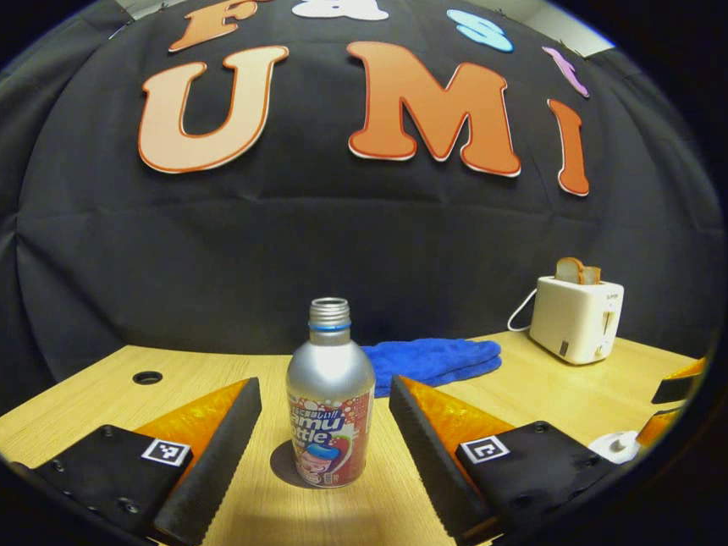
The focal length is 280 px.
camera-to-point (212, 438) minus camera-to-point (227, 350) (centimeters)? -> -34.3 cm
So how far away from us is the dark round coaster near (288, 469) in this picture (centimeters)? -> 17.4 cm
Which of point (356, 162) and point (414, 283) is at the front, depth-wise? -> point (356, 162)
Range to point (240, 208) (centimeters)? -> 37.6 cm
